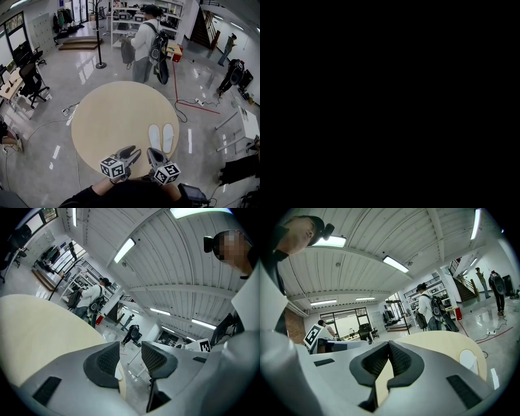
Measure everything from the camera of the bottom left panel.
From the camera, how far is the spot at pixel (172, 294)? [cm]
The depth is 223.1cm.
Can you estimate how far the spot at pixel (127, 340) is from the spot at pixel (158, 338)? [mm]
Approximately 3201mm.
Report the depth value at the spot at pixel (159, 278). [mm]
About 2034mm from the camera.
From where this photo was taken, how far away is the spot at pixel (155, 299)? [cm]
Its depth is about 344.3cm.
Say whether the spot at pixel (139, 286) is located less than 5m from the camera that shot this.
Yes.
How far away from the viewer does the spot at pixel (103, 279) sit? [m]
1.335m, roughly.
